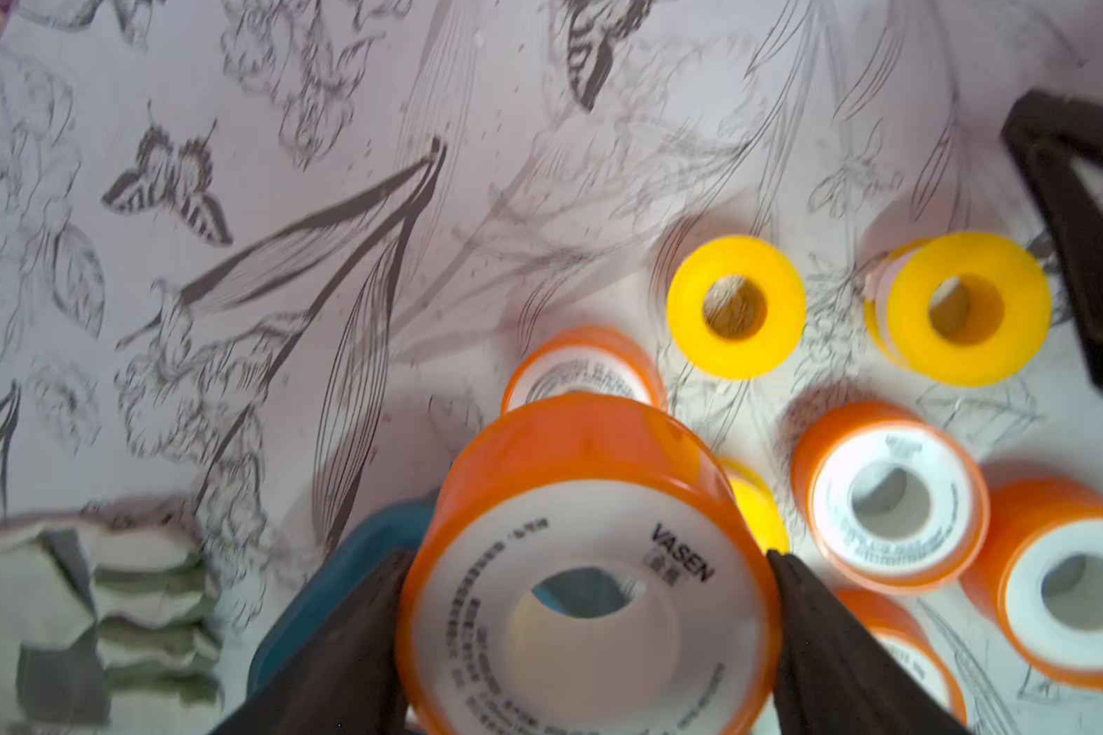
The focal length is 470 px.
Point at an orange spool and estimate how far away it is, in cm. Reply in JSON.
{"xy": [575, 519], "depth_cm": 8.0}
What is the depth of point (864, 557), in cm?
20.2
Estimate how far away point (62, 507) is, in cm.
31.3
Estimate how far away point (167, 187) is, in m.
0.277
